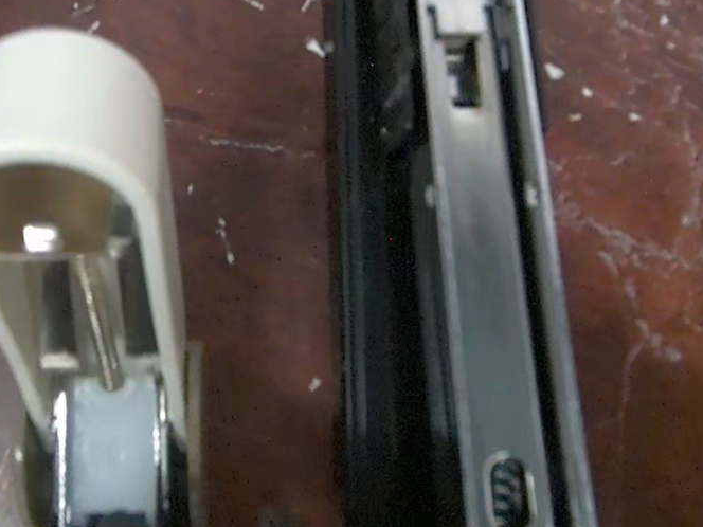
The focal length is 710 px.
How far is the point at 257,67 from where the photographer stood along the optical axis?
135 millimetres

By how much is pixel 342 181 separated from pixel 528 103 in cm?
3.4

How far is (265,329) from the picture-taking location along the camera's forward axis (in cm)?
13.1

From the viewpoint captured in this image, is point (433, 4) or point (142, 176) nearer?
point (142, 176)

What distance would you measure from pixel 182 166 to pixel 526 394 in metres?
0.067

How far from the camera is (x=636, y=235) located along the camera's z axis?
14.4 cm

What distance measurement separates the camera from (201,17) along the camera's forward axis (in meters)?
0.134

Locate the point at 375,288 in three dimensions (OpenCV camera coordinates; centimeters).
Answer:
(0.3, 0.3, 12.6)

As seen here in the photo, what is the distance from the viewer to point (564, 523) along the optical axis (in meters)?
0.108

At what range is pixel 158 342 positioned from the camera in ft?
0.303

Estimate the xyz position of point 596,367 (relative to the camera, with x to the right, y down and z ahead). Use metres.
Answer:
(0.040, 0.015, 0.141)

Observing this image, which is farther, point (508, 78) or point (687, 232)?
point (687, 232)

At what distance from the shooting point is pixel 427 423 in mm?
122

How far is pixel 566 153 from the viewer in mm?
143

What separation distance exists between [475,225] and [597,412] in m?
0.047

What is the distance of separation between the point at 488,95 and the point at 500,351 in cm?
3.5

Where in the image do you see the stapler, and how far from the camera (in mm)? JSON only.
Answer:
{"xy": [466, 267], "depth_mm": 109}
